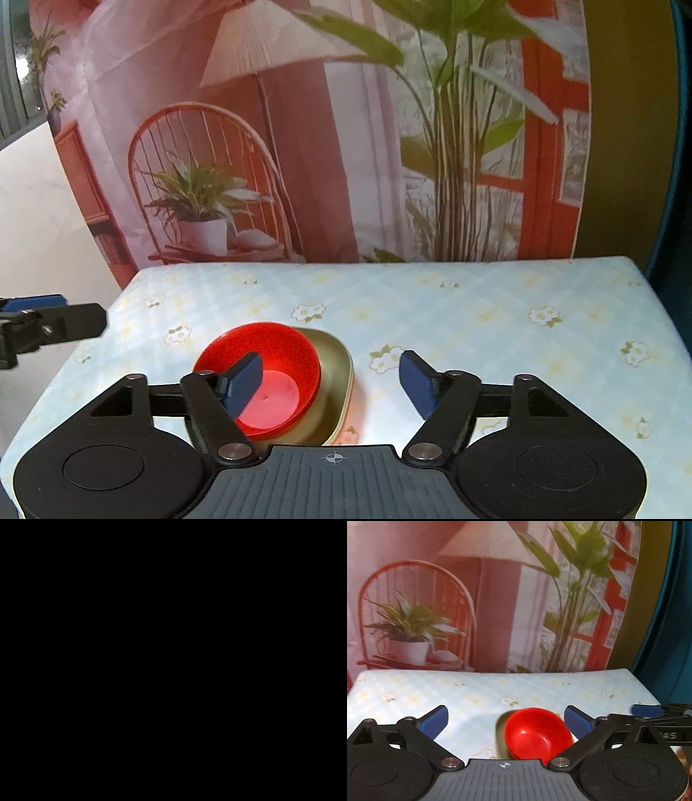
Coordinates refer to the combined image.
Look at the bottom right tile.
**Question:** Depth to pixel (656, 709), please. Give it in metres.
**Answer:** Depth: 0.203 m.

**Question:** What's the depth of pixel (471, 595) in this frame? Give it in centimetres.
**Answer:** Looks like 47.8 cm.

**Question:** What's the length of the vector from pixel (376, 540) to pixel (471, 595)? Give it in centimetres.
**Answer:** My estimate is 34.9 cm.

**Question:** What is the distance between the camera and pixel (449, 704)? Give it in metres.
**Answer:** About 0.405 m from the camera.

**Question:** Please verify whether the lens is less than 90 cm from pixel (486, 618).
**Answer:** Yes.

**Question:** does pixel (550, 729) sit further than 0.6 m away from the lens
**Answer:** No.

